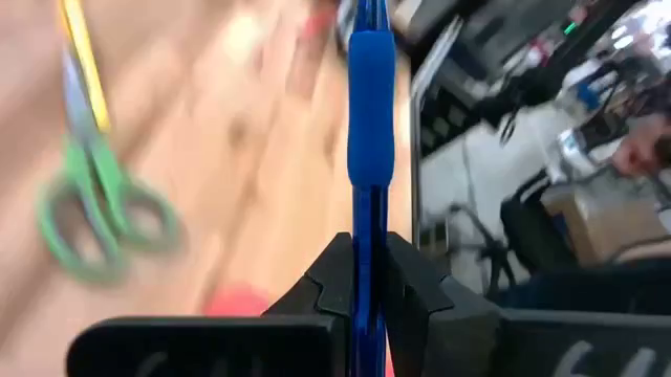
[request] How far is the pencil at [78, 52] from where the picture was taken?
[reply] 28.2 cm
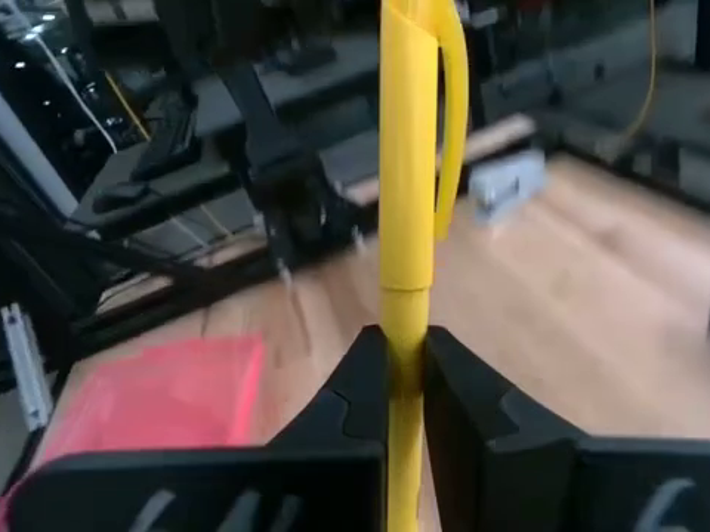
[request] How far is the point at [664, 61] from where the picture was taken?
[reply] 320.4 cm
